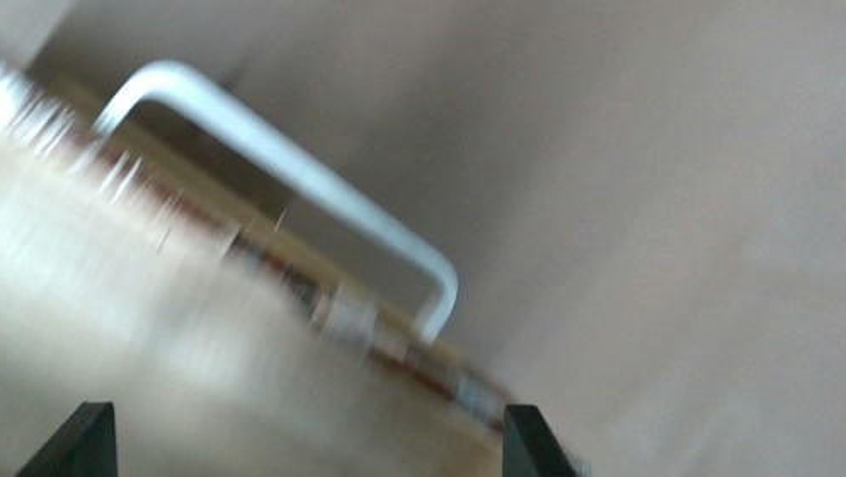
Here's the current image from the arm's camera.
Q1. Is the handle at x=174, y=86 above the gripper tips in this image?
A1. yes

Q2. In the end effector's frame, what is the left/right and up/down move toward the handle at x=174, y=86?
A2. left 9.3 cm, up 9.2 cm

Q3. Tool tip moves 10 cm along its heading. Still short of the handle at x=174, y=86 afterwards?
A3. yes

